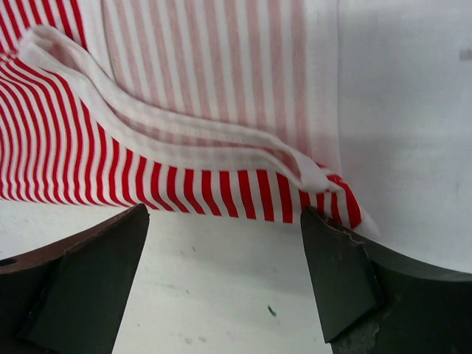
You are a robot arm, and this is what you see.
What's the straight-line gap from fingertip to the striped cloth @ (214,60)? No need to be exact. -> 0.07 metres
